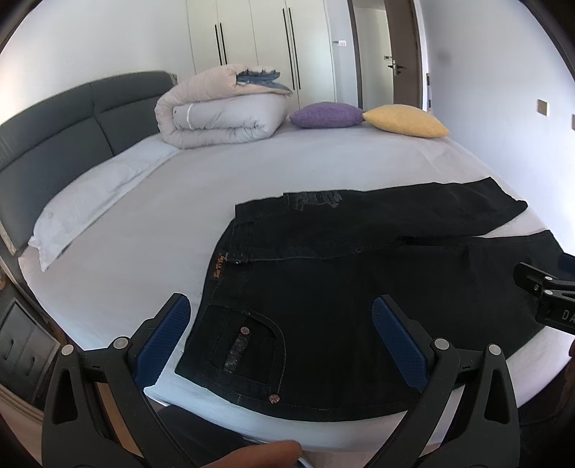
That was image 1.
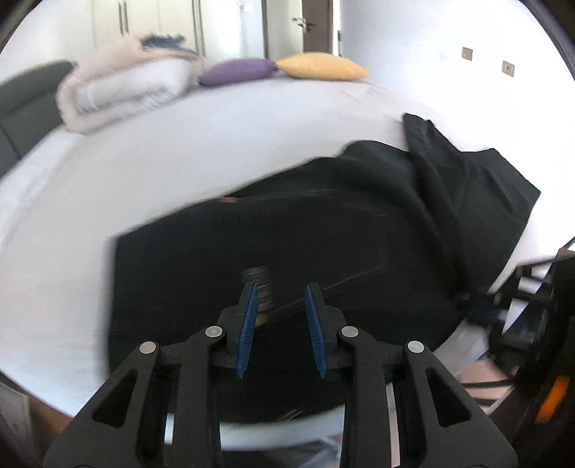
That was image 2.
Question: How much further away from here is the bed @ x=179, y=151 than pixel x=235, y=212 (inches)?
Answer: ~7.2 inches

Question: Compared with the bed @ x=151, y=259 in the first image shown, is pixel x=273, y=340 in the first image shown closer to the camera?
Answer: yes

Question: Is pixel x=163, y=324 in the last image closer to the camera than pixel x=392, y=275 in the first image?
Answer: yes

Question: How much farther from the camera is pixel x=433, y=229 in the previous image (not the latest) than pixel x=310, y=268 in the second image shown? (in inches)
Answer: 6.8 inches

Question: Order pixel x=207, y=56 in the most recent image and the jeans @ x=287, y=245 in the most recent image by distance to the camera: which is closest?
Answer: the jeans @ x=287, y=245 in the most recent image

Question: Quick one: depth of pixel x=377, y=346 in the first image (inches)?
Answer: ~8.0 inches

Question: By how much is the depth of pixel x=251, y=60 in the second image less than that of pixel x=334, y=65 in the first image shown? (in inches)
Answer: 57.4 inches

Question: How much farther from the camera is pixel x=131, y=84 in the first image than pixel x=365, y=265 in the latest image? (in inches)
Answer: 40.8 inches

